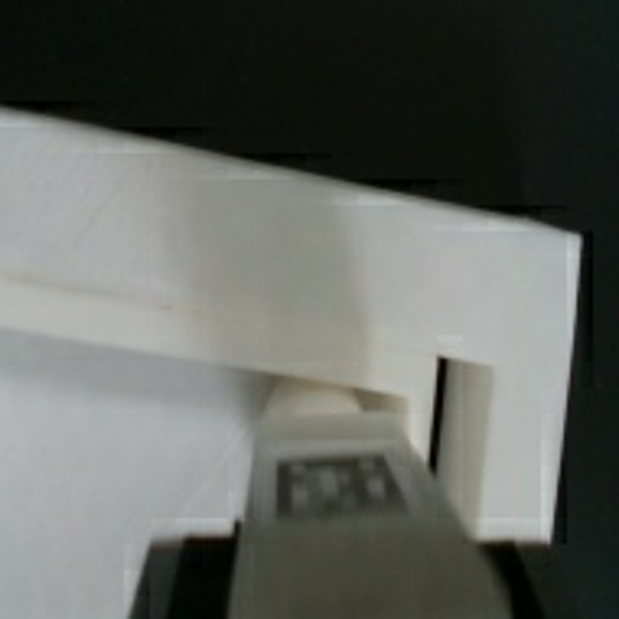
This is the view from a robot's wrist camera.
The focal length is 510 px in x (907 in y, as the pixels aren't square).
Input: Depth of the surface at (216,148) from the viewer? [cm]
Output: Approximately 14.1 cm.
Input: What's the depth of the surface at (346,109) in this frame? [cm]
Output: I'd say 14.3 cm.
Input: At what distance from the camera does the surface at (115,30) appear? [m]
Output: That's 0.136 m.
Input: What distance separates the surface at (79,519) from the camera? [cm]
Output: Somewhere near 14.6 cm.
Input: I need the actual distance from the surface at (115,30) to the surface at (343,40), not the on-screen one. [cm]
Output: Just about 6.1 cm.
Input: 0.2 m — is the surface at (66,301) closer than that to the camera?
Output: Yes.
